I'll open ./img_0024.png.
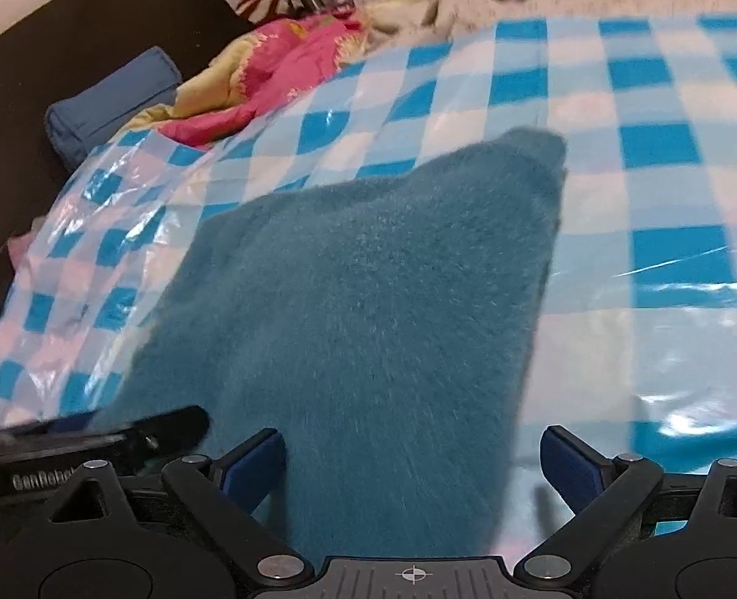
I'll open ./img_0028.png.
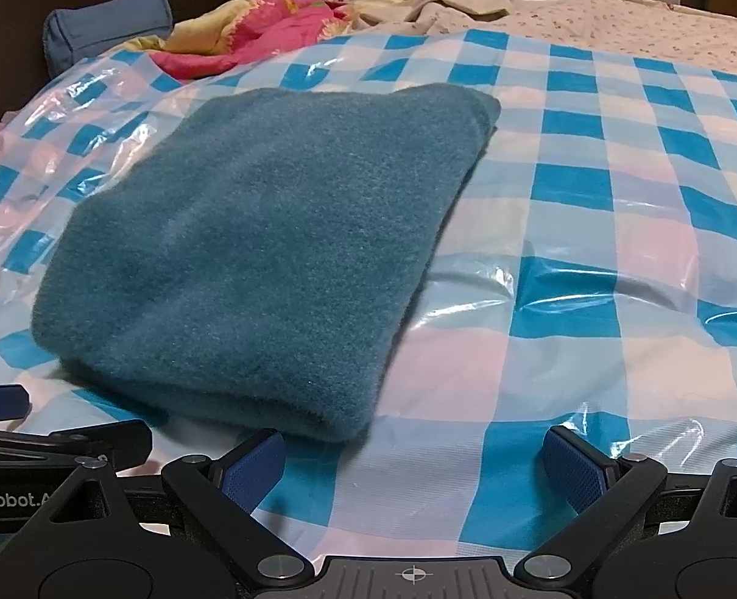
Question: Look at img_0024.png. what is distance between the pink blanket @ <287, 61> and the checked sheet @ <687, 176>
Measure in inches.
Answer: Approximately 27.5 in

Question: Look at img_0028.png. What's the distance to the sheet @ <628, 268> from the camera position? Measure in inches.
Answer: Approximately 8.7 in

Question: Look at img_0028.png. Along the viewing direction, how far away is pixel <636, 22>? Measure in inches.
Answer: Approximately 25.5 in

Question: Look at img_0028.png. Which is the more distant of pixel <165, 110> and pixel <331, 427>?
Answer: Pixel <165, 110>

